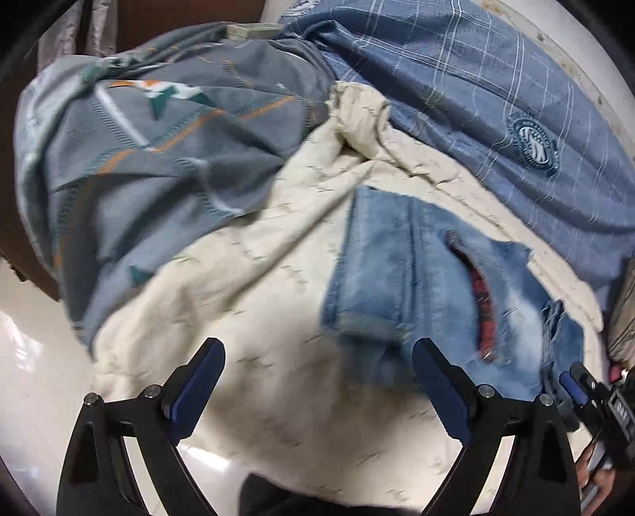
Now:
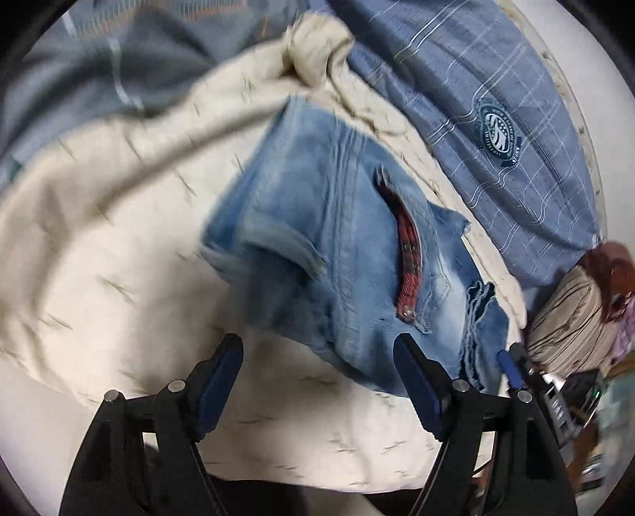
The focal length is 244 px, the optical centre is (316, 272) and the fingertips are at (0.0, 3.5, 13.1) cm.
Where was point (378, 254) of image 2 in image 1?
[461, 309]
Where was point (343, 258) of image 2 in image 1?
[433, 320]
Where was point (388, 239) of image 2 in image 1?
[467, 293]
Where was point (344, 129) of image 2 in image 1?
[411, 204]
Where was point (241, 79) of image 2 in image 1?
[311, 168]
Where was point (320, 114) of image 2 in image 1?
[385, 199]
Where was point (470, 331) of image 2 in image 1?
[547, 351]
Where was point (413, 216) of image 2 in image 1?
[482, 266]
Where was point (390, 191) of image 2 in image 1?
[460, 251]
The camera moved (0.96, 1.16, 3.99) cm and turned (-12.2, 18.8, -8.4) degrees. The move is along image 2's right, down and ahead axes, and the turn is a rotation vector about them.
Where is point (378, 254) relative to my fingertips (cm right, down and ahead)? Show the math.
Same point in image 1: (461, 309)
Lens distortion: too large to triangulate
Depth by eye ≈ 14.4 cm
Right of the camera = (x − centre x) × depth ÷ focal length = (378 − 316) × 14.4 ÷ 244 = 3.7 cm
Down from the camera = (y − centre y) × depth ÷ focal length = (254 − 272) × 14.4 ÷ 244 = -1.1 cm
From the fingertips = (right, down, depth) − fingertips = (3.7, -1.1, 14.4) − (0.0, 3.5, 13.1) = (3.7, -4.6, 1.3) cm
Between the fingers? no
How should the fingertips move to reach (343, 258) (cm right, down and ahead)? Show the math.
Same point in image 1: (433, 320)
Lens distortion: too large to triangulate
Depth by eye ≈ 13.3 cm
Right of the camera = (x − centre x) × depth ÷ focal length = (343 − 316) × 13.3 ÷ 244 = 1.5 cm
Down from the camera = (y − centre y) × depth ÷ focal length = (258 − 272) × 13.3 ÷ 244 = -0.8 cm
From the fingertips = (right, down, depth) − fingertips = (1.5, -0.8, 13.3) − (0.0, 3.5, 13.1) = (1.5, -4.3, 0.2) cm
Between the fingers? no
